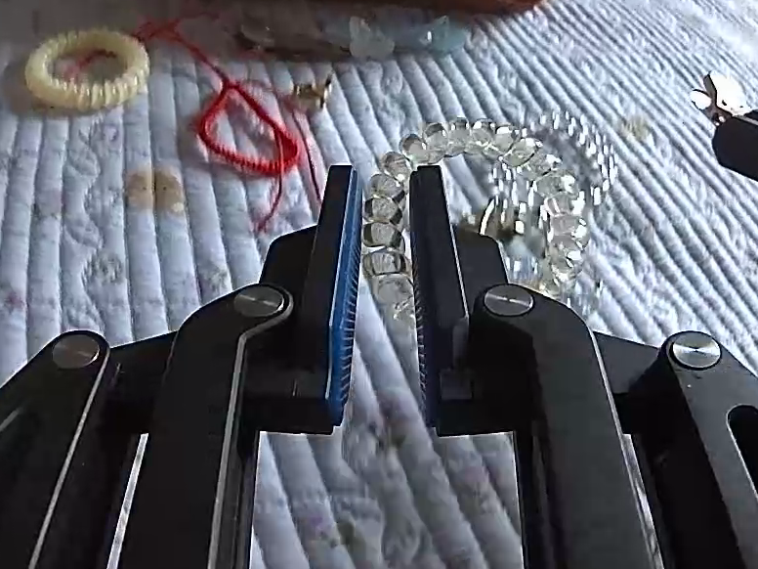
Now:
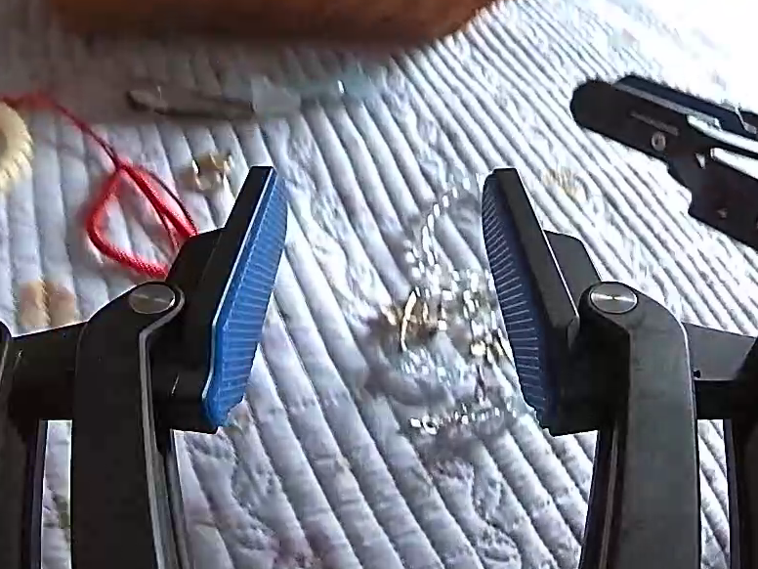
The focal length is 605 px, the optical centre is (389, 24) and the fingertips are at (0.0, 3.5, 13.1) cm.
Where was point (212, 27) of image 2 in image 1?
out of view
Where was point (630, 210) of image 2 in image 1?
[697, 157]
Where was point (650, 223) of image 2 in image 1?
[714, 171]
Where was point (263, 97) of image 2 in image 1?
[360, 41]
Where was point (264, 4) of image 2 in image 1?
out of view
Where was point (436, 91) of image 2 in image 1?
[515, 49]
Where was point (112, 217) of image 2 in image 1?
[221, 124]
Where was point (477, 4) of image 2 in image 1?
out of view
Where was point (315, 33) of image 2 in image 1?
[405, 0]
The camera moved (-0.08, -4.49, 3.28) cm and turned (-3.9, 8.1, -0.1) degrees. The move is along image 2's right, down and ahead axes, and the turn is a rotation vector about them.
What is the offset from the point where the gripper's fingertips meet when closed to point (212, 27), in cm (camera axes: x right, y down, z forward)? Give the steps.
Match in image 1: out of view, so can't triangulate
Depth by eye ≈ 28.9 cm
Right of the camera ≈ -8.7 cm
Down from the camera ≈ 0.2 cm
From the fingertips = (right, down, depth) - fingertips = (-8.7, 0.2, 28.9) - (0.0, 3.5, 13.1) = (-8.7, -3.3, 15.8) cm
If I closed now, would that point be between the fingertips? no
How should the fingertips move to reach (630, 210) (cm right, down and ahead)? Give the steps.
Match in image 1: (697, 157)
Lens distortion: significant, but it mostly cancels in the depth
Without the rotation = (697, 157) rotated by (3.9, -8.1, 0.1) degrees = (593, 108)
Shift in y = 108 - 210 = -102 px
Pixels from centre = 108 - 24 = 84 px
Depth = (focal length × move down - pixels from centre × move ahead) / shift = (605 × (-4.49) - 84 × 3.28) / (-102) = (-2716.45 - 275.52) / (-102) = -2991.97 / (-102) = 29.3 cm
Right of the camera ≈ 12.9 cm
Down from the camera ≈ 9.9 cm
From the fingertips = (right, down, depth) - fingertips = (12.9, 9.9, 29.3) - (0.0, 3.5, 13.1) = (12.9, 6.4, 16.2) cm
If I closed now, would that point be between the fingertips? no
